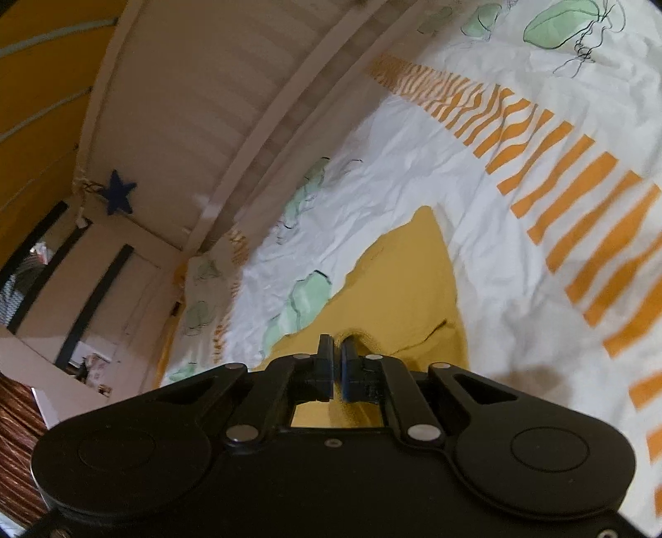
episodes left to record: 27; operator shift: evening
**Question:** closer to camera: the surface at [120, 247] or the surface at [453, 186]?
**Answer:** The surface at [453, 186] is closer to the camera.

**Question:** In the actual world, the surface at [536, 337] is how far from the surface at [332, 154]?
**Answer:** I'd say 77 cm.

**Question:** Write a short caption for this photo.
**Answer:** A yellow cloth lies on patterned white bedding in front of a black gripper.

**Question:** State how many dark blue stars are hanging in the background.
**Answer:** There is one dark blue star.

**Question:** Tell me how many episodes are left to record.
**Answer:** 27 episodes

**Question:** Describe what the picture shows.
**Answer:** A wrist camera's tilted view shows a black two-fingered gripper over white bedding with orange stripes and green leaf shapes, with a mustard-yellow cloth lying on it and a pale panelled surface behind.

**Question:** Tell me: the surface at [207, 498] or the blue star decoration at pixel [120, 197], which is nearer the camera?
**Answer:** The surface at [207, 498] is closest.

